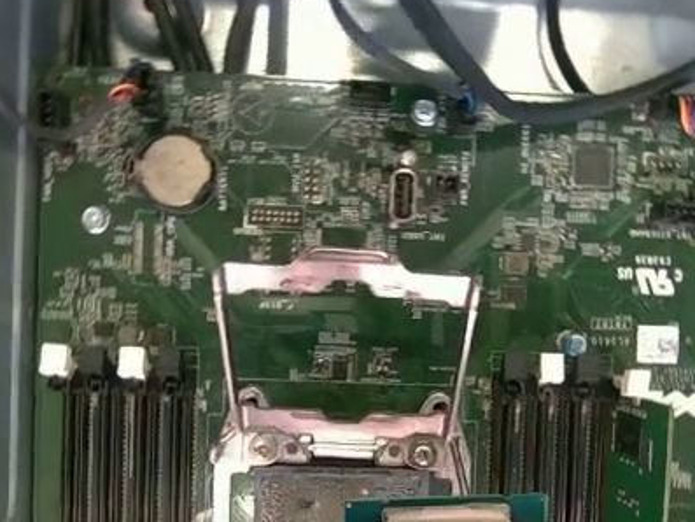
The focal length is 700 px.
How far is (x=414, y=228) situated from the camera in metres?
0.207

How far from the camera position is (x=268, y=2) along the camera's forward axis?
0.748 feet

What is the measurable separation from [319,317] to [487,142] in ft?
0.237

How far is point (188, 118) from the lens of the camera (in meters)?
0.212

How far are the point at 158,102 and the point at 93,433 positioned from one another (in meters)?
0.097

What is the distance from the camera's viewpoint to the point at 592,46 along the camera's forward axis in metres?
0.222

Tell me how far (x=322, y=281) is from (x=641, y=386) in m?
0.095

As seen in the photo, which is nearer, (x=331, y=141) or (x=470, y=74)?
(x=470, y=74)

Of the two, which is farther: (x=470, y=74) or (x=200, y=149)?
(x=200, y=149)

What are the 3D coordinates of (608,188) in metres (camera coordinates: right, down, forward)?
(0.079, -0.022, 0.206)

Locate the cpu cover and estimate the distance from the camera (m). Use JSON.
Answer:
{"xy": [328, 272], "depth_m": 0.206}

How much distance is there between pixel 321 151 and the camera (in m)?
0.210

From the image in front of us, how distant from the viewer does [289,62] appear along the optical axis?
0.226 m

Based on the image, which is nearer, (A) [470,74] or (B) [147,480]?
(A) [470,74]

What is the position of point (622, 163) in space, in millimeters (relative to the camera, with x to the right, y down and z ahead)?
(83, -30, 207)

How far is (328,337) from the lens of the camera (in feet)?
0.676

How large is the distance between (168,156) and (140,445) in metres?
0.083

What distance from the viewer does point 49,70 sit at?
0.214 meters
